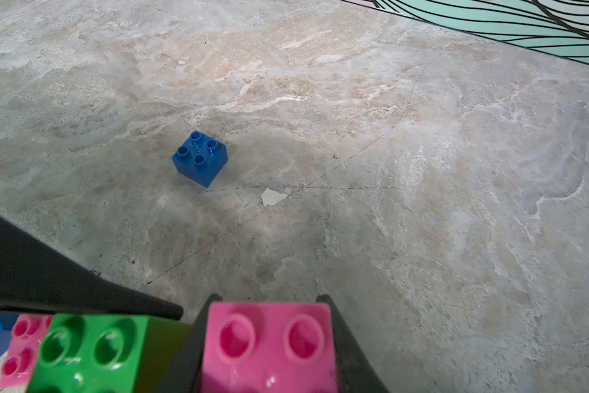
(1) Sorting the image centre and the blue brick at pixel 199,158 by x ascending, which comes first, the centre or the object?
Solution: The object
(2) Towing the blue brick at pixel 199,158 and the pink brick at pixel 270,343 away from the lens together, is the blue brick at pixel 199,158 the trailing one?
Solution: No
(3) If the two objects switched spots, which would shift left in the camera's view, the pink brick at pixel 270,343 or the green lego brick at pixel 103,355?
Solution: The pink brick
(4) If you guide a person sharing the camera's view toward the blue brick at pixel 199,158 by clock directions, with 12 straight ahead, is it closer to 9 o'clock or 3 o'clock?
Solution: 9 o'clock
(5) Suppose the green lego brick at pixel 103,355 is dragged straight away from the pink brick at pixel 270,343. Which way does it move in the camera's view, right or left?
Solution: Left
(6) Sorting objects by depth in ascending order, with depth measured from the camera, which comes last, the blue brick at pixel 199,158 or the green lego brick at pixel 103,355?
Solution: The blue brick
